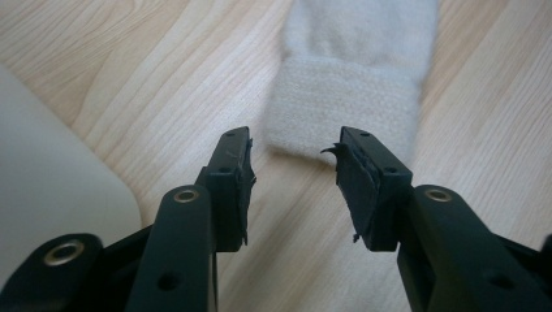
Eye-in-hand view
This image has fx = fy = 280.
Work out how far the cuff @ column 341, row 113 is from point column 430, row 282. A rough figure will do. Roughly 95 millimetres
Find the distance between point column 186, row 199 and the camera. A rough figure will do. Roughly 74 millimetres
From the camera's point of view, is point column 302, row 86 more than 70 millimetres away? Yes
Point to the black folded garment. Not in view
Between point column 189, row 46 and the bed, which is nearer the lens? Bed not visible
